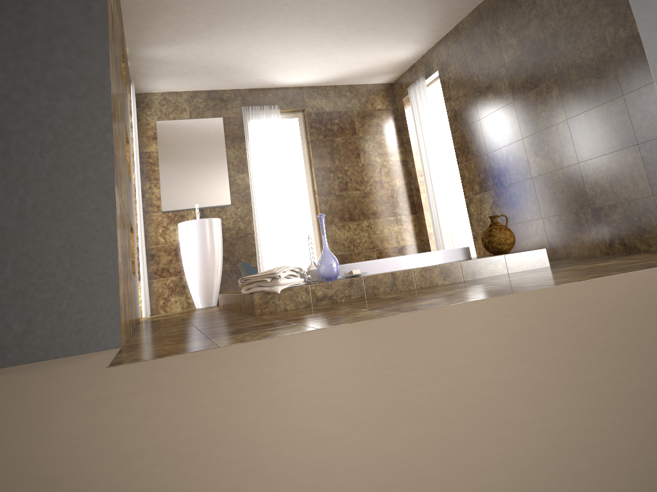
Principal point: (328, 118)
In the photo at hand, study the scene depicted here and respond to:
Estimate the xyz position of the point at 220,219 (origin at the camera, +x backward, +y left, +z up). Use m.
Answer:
(-6.05, 1.18, -1.10)

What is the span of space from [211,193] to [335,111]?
1.88 metres

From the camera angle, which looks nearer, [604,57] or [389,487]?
[389,487]

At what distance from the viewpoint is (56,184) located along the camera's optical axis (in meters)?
2.45

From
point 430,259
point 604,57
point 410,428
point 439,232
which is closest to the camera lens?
point 410,428

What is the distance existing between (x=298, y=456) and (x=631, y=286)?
1556mm

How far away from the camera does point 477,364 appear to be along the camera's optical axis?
93cm

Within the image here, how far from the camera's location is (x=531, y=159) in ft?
16.0

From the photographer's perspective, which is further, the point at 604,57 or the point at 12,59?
the point at 604,57

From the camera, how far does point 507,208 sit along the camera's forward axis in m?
5.25

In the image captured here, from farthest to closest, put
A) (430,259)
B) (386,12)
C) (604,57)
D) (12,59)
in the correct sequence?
(386,12) > (604,57) > (430,259) > (12,59)

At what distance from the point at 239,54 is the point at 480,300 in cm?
427

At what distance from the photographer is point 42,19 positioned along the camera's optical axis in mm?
2646

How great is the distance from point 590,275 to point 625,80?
196cm

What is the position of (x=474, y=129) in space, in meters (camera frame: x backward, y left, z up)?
(-5.70, -1.50, -0.11)

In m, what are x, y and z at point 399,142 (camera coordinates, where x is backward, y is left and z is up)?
(-7.28, -0.93, -0.31)

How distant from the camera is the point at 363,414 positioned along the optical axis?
724mm

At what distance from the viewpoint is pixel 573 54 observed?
14.2 ft

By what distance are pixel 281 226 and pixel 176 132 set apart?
1648mm

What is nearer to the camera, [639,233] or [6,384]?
[6,384]

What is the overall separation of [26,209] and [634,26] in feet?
12.5

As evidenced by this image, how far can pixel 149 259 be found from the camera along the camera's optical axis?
601 centimetres

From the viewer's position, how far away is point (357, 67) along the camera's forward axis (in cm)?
674
